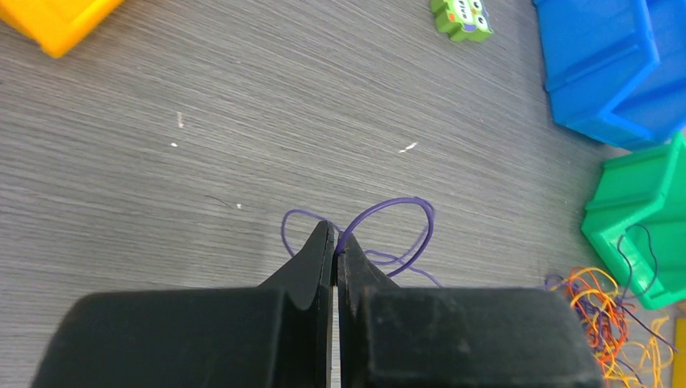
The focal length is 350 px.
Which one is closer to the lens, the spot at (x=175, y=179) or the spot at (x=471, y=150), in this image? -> spot at (x=175, y=179)
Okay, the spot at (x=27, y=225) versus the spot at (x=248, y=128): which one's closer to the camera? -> spot at (x=27, y=225)
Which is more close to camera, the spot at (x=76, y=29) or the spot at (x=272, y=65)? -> spot at (x=76, y=29)
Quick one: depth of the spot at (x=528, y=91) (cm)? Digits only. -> 43.0
